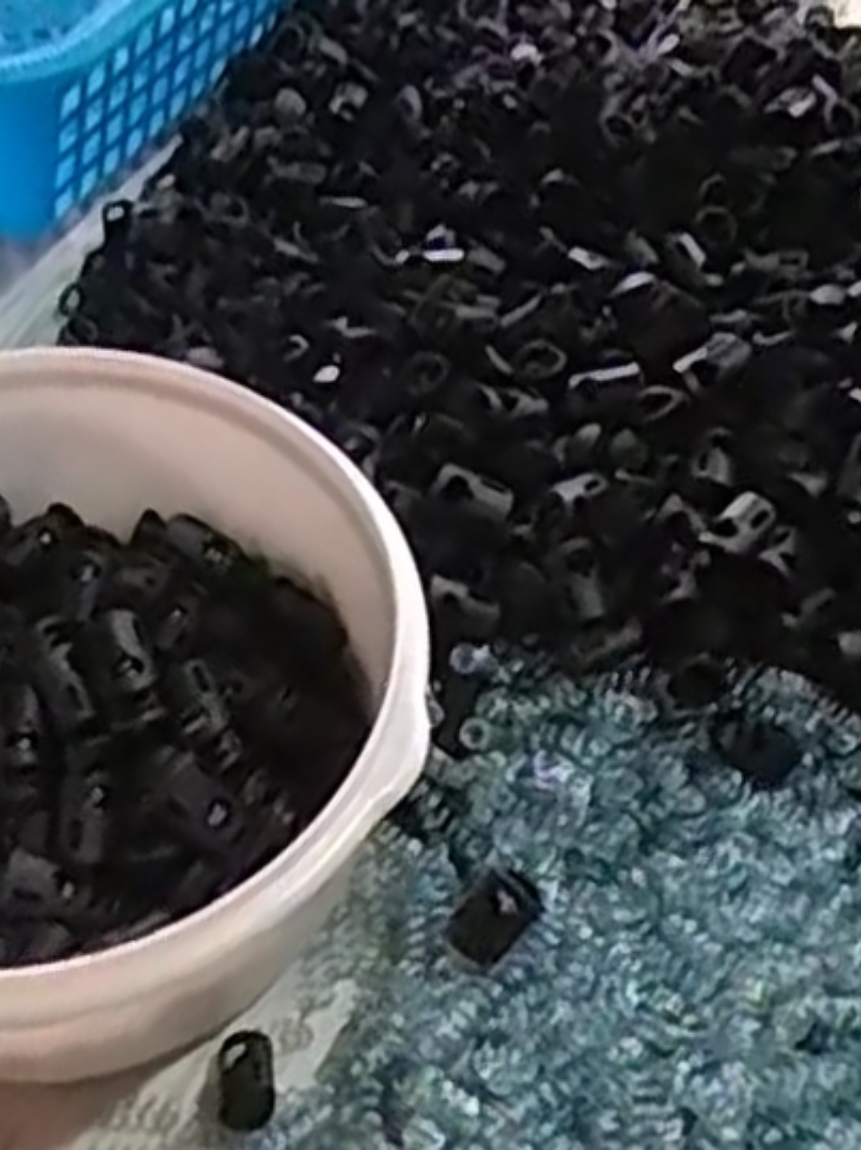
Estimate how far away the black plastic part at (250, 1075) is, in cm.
31.0
